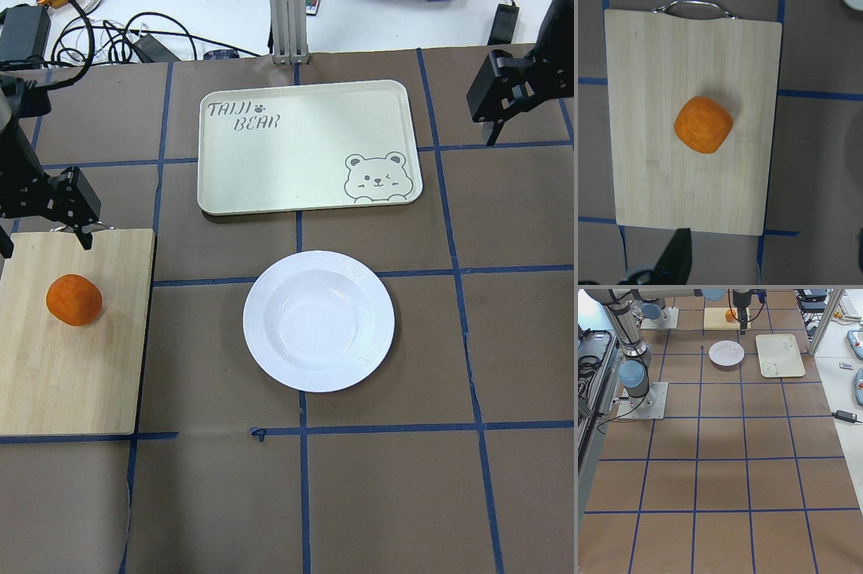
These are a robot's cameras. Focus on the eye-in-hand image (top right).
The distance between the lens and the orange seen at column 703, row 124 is 31.3 centimetres.
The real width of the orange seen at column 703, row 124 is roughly 6.3 centimetres.
